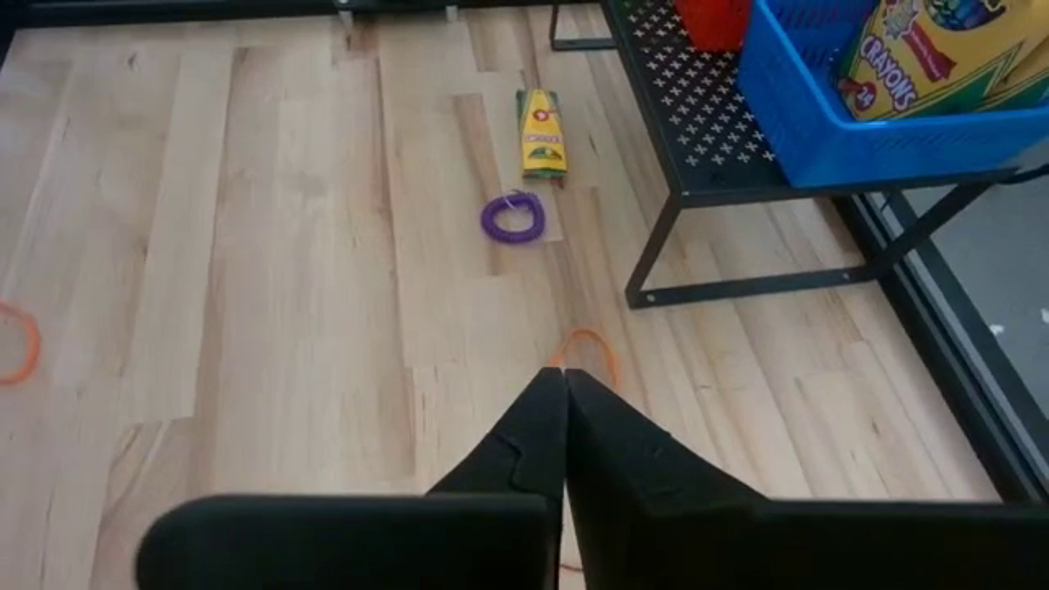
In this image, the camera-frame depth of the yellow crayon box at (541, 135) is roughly 46.4 centimeters.
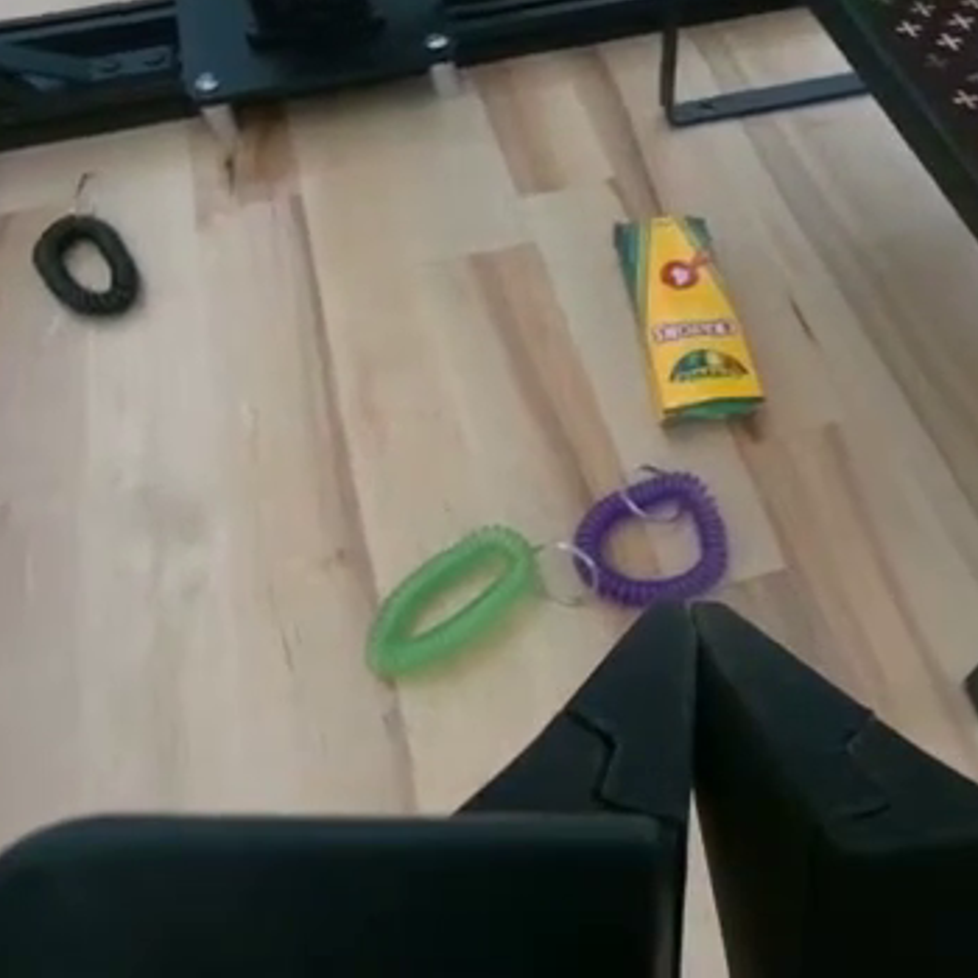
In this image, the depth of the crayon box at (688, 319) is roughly 34.5 centimeters.
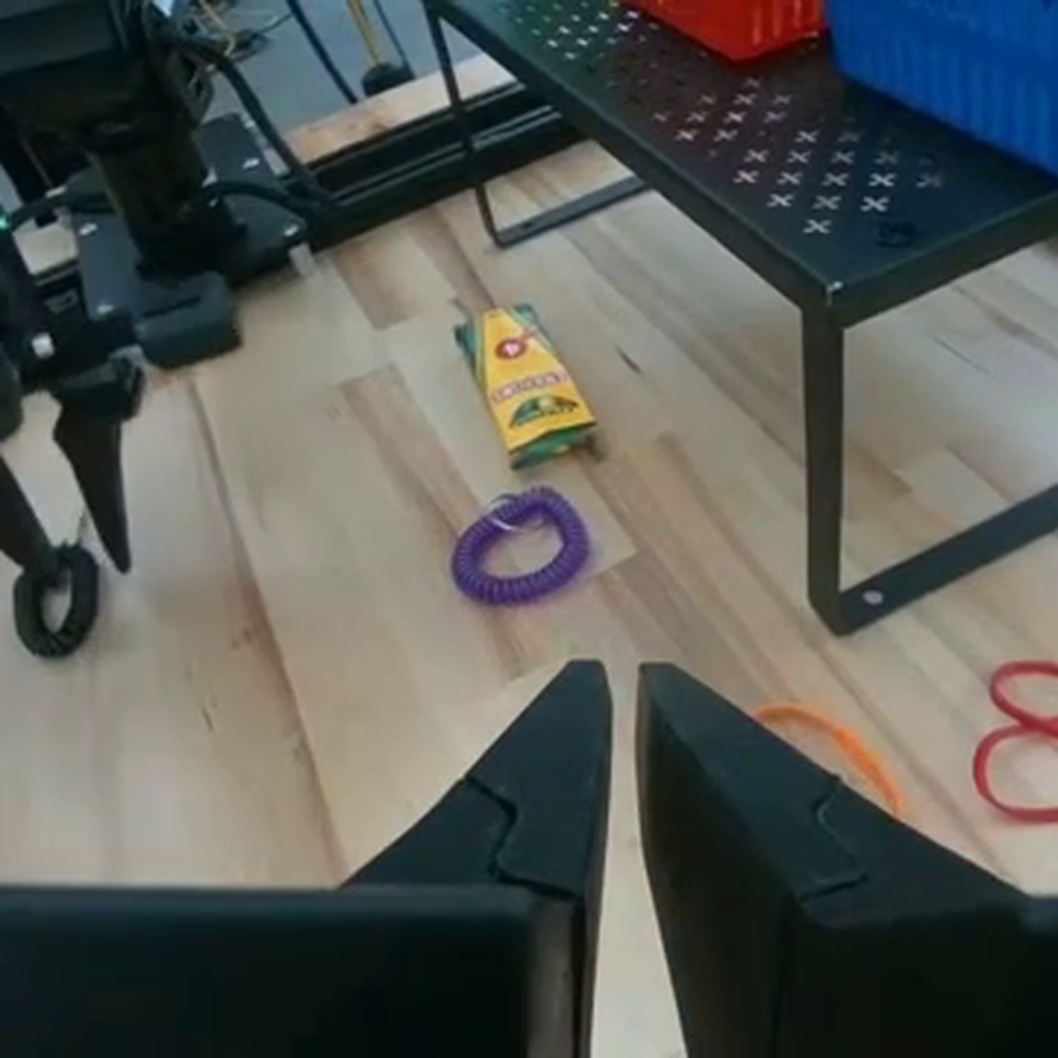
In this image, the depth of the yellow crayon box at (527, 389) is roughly 40.1 centimeters.
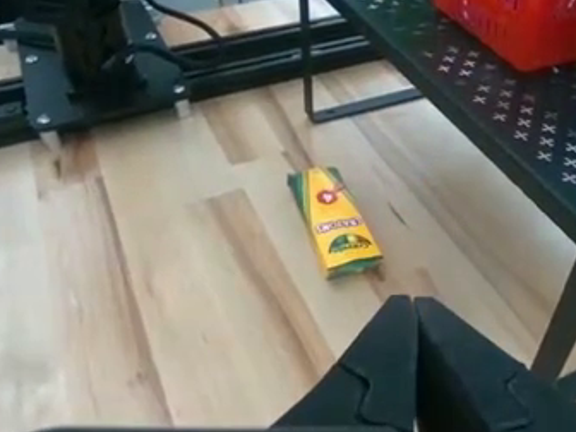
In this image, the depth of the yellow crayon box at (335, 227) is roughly 37.2 centimeters.
